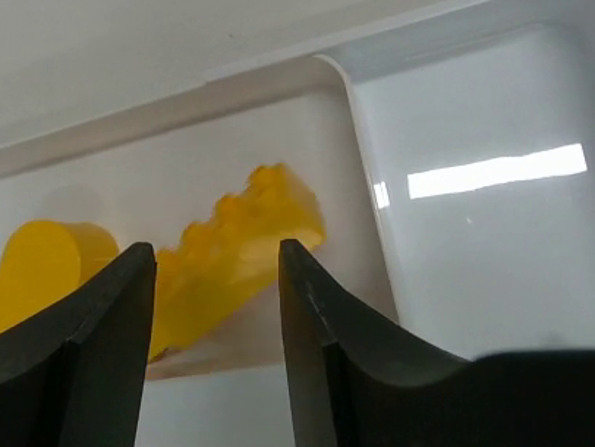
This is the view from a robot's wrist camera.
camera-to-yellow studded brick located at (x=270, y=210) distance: 0.175 meters
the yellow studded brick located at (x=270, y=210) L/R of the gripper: Right
